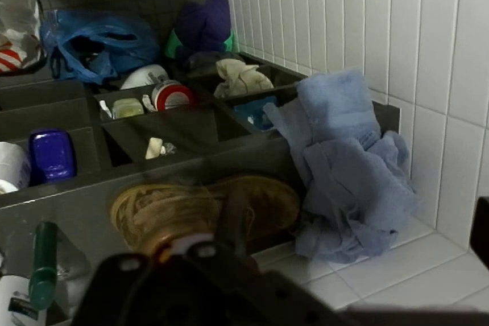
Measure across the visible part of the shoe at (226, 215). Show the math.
Actual size ≈ 27.7 cm
Endpoints: (114, 226), (299, 208)
Apparent size = √((299 - 114)² + (226 - 208)²) = 186 px
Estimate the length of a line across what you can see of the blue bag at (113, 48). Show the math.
Actual size ≈ 34.5 cm
Endpoints: (43, 43), (159, 52)
Apparent size = √((159 - 43)² + (52 - 43)²) = 116 px
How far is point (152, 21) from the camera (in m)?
1.387
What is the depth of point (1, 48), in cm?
107.8
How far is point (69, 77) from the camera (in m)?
1.274
